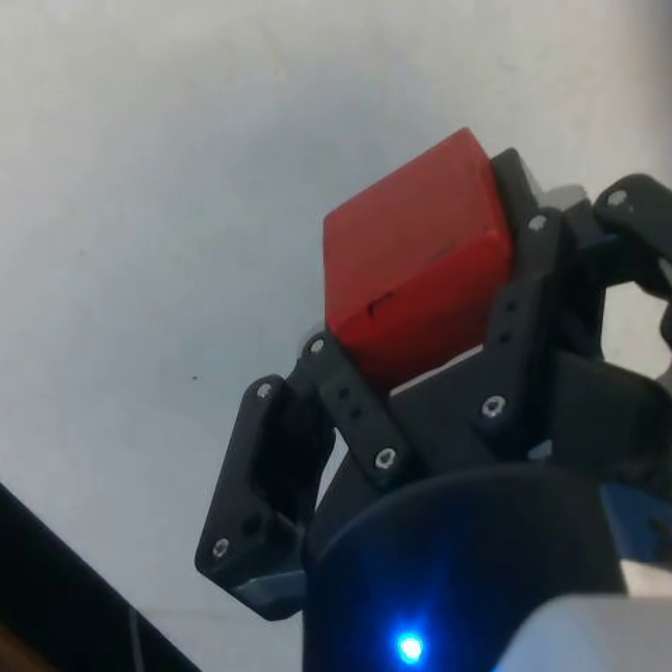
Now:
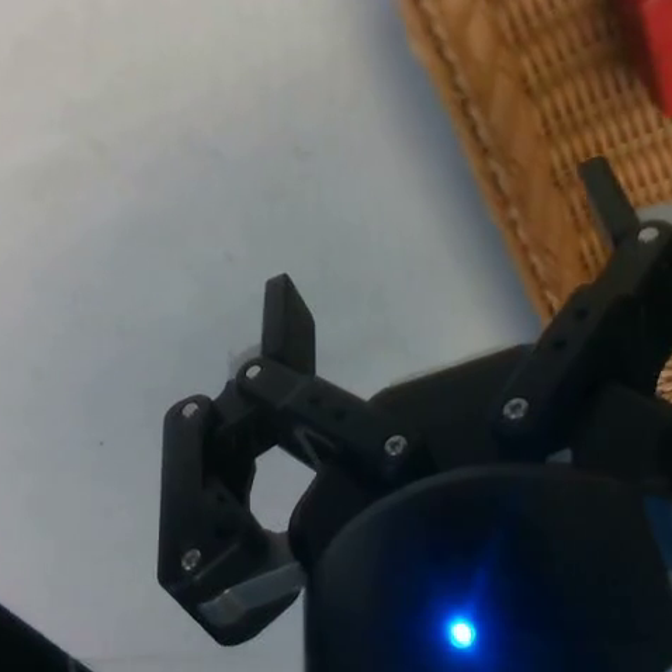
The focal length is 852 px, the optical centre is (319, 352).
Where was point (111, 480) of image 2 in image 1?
[200, 422]
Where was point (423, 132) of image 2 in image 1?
[654, 66]
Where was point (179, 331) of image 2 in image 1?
[309, 269]
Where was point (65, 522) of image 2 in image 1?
[141, 459]
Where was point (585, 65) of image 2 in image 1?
out of view
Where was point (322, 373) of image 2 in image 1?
hidden
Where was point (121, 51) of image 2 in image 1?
out of view
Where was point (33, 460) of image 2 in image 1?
[119, 391]
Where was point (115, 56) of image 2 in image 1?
out of view
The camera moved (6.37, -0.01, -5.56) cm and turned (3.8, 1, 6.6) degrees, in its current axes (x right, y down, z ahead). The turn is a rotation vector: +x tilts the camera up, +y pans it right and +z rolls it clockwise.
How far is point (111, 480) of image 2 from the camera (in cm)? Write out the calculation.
Match in image 1: (200, 422)
Lens distortion: small
With the camera's turn undone = (200, 422) rotated by (-3.8, -1, -6.6) degrees = (196, 494)
Disparity in x = 196 - 111 = 85 px
Pixels from centre = 196 - 319 = -123 px
Depth = (focal length * move right - pixels from centre * move ahead) / disparity = (852 * 6.37 - (-123) * (-5.56)) / 85 = (5427.24 - 683.88) / 85 = 4743.36 / 85 = 55.8 cm
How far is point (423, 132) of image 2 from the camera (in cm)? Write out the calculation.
Match in image 1: (654, 66)
Lens distortion: small
With the camera's turn undone = (654, 66) rotated by (-3.8, -1, -6.6) degrees = (599, 95)
Disparity in x = 599 - 423 = 176 px
Pixels from centre = 599 - 319 = 280 px
Depth = (focal length * move right - pixels from centre * move ahead) / disparity = (852 * 6.37 - 280 * (-5.56)) / 176 = (5427.24 - (-1556.8)) / 176 = 6984.04 / 176 = 39.7 cm
